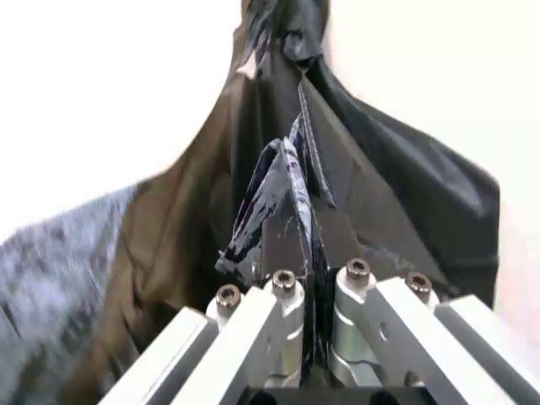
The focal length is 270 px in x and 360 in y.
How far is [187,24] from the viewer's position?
0.895ft

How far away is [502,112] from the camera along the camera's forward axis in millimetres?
205

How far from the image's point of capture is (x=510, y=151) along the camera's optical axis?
210 mm

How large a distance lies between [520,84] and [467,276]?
112mm

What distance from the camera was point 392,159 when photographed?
0.682ft

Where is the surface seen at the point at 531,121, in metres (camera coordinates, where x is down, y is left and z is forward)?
(-0.046, -0.196, 0.201)

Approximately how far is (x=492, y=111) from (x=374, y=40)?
3.89 inches

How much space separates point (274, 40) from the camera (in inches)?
7.79

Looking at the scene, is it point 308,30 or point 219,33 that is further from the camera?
point 219,33

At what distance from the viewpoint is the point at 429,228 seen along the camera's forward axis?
21.2cm

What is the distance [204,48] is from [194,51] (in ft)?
0.042

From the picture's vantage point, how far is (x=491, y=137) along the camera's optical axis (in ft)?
0.695

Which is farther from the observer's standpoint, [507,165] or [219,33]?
[219,33]

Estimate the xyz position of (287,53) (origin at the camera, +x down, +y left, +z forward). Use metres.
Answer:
(-0.082, -0.015, 0.198)

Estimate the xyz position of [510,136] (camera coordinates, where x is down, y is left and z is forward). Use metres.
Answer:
(-0.039, -0.187, 0.207)

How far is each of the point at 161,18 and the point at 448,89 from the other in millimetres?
272

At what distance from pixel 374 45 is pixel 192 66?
6.96 inches

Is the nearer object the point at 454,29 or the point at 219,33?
the point at 454,29

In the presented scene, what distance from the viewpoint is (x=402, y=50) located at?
21.8cm

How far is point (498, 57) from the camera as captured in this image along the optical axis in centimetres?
19.8

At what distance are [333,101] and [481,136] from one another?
0.121 metres
